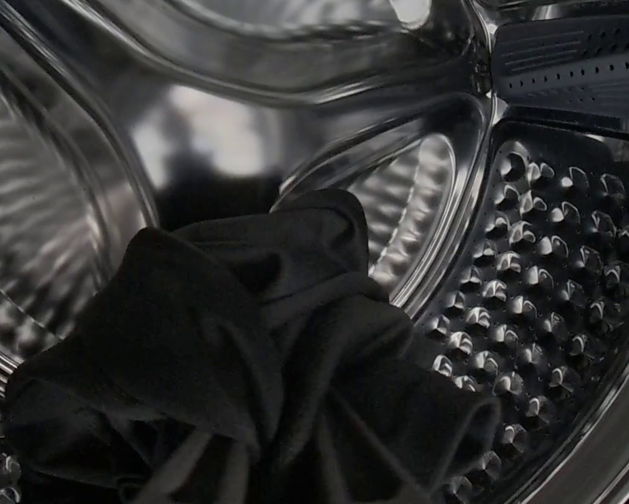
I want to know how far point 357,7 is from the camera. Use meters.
About 0.186 m

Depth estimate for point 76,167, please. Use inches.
About 5.4 in

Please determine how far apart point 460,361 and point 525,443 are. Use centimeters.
About 9.0 cm

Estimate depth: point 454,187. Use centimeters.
About 29.3 cm

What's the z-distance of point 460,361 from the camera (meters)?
About 0.275 m

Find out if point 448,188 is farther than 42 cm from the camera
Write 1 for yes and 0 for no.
0

